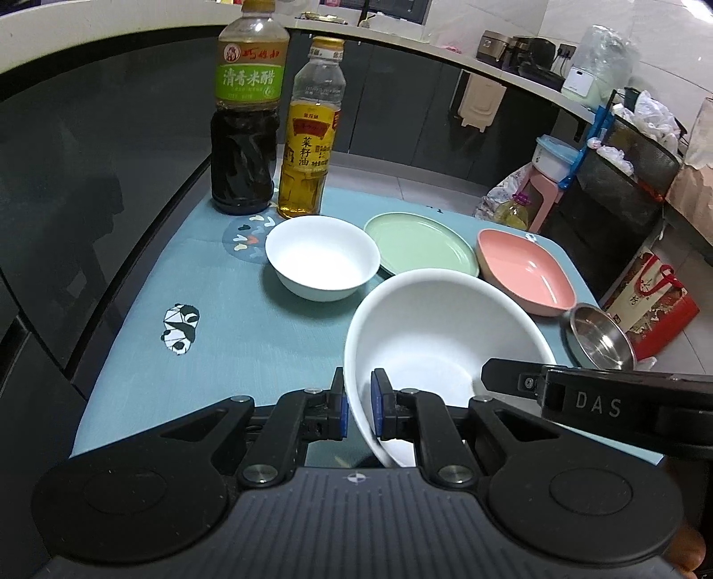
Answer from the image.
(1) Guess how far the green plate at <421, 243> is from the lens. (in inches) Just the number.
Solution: 16.0
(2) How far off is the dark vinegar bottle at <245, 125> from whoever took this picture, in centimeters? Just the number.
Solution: 30.4
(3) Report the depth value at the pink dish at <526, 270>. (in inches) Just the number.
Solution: 16.6
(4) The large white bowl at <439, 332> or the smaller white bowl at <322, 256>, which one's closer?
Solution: large white bowl
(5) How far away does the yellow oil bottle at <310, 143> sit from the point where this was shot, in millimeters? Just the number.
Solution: 321
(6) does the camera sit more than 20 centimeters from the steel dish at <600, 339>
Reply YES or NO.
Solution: YES.
